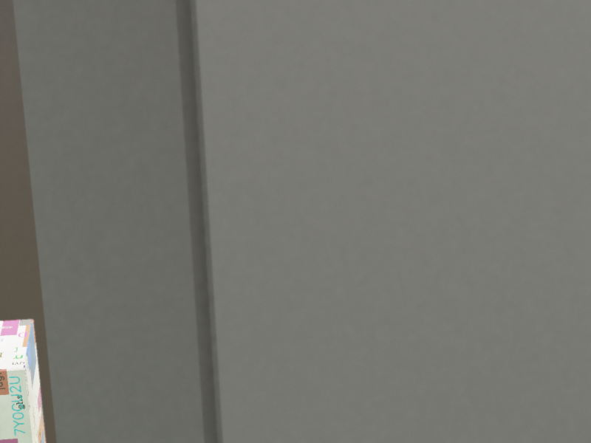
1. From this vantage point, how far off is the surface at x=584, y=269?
18.0 inches
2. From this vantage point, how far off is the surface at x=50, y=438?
113.0 inches
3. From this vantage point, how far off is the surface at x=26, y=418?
36.2 inches
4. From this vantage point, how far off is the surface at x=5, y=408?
36.1 inches
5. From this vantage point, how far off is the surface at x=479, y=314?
17.7 inches
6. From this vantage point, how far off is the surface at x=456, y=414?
18.0 inches
